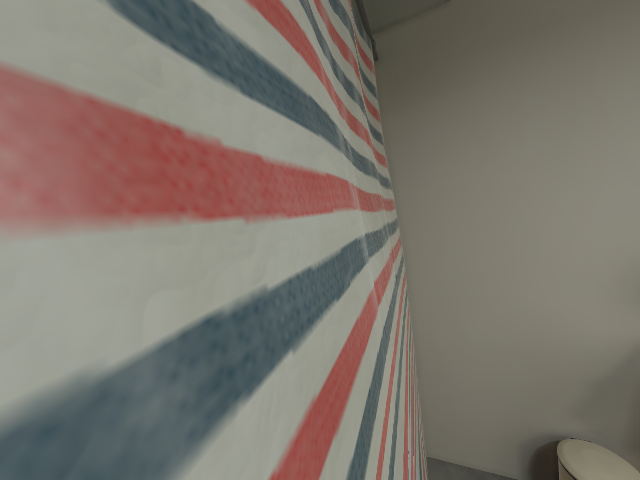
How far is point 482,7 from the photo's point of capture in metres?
1.03

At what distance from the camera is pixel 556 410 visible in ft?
3.78

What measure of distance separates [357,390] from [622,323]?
149.0 cm

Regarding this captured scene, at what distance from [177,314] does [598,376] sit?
175.6 cm

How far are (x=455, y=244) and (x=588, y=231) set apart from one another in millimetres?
504

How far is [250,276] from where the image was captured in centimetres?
13.9

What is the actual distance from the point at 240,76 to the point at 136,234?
5.69 inches

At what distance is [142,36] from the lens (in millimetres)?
110

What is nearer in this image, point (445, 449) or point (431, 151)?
point (431, 151)

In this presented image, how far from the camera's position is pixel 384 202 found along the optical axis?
868mm

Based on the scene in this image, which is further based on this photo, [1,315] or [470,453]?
[470,453]

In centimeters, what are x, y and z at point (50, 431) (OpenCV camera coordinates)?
(-6.9, 4.9, 6.0)

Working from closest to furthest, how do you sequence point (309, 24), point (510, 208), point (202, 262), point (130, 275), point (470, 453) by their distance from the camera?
1. point (130, 275)
2. point (202, 262)
3. point (309, 24)
4. point (510, 208)
5. point (470, 453)

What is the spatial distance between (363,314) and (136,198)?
29.7cm

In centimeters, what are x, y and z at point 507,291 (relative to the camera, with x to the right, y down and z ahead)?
(92.8, 25.5, 115.7)

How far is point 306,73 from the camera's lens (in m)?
0.28

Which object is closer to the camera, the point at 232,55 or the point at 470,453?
the point at 232,55

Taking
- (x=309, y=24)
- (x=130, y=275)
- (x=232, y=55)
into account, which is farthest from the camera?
(x=309, y=24)

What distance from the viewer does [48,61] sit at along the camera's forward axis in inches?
2.97

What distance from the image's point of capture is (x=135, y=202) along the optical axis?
0.297 feet

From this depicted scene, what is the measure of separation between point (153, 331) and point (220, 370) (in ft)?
0.12

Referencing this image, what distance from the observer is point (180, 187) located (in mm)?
111

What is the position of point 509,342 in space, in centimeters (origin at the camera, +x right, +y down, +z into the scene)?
(96.1, 52.0, 118.6)
